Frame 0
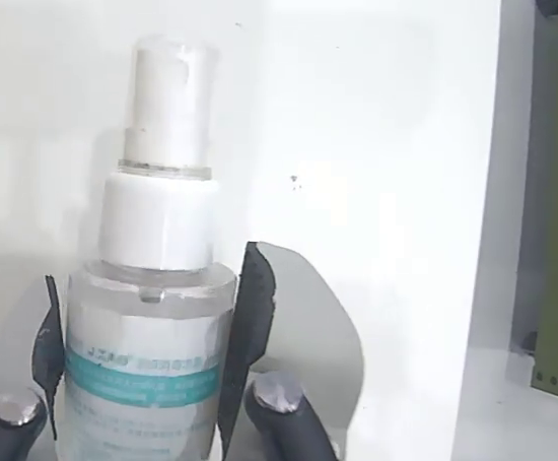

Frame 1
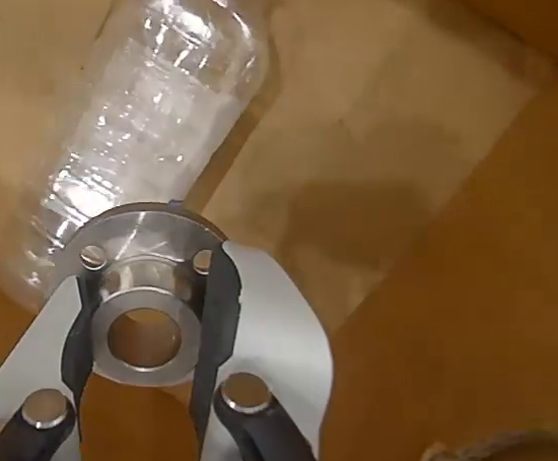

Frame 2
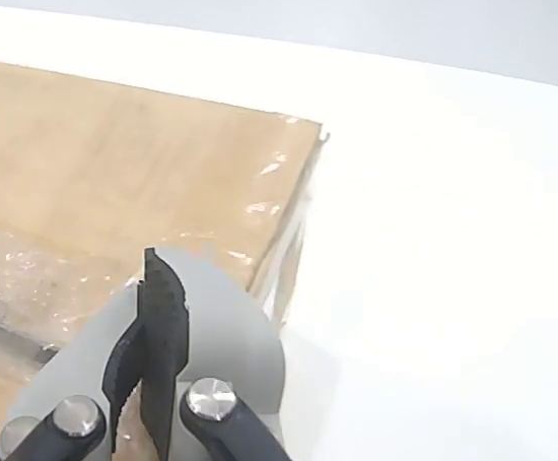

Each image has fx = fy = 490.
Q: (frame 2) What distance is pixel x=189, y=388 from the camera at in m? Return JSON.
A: {"value_m": 0.083}
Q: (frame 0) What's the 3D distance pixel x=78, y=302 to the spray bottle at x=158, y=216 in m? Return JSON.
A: {"value_m": 0.026}
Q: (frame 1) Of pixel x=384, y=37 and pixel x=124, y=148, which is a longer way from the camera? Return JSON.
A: {"value": "pixel x=384, y=37"}
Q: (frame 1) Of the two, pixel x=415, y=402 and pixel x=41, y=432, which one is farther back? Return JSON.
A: {"value": "pixel x=415, y=402"}
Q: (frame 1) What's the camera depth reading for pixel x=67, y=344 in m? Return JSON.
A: {"value_m": 0.097}
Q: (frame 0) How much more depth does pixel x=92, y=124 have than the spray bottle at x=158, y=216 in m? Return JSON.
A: {"value_m": 0.054}
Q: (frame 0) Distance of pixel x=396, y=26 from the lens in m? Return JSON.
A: {"value_m": 0.168}
